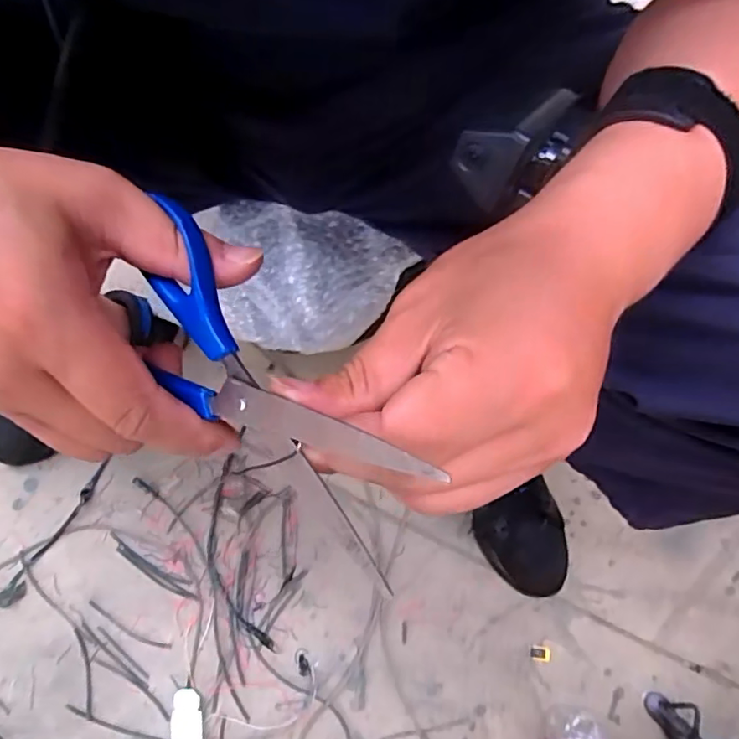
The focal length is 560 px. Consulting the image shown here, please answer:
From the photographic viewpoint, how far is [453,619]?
0.671 m

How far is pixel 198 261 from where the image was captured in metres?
0.192

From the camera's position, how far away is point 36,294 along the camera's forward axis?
16.5cm

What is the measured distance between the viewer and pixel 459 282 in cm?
17.1

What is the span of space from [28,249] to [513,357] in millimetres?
147

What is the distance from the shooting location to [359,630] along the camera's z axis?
65.4 centimetres

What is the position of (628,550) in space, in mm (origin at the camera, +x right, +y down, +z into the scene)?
(325, 231, 719)

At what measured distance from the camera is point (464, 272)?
0.568 ft

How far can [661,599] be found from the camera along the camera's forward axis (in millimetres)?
707

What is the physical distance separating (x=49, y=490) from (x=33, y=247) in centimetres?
60.9

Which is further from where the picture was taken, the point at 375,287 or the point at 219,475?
the point at 219,475

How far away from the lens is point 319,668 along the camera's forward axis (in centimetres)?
63.5

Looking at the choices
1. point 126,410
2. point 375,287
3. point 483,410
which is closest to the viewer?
point 483,410

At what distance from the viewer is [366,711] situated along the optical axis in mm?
624

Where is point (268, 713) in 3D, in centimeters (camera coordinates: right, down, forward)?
(-12.0, 40.8, 61.4)

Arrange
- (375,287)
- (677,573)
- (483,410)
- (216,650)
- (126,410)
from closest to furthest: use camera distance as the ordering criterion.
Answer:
1. (483,410)
2. (126,410)
3. (375,287)
4. (216,650)
5. (677,573)

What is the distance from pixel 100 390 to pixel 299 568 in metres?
0.557

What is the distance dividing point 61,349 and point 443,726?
0.659 meters

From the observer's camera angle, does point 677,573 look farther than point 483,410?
Yes

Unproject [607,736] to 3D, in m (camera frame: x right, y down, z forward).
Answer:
(0.276, 0.429, 0.636)

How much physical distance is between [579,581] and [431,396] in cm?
64.9

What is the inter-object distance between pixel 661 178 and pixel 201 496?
615 mm

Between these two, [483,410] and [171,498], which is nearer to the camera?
[483,410]
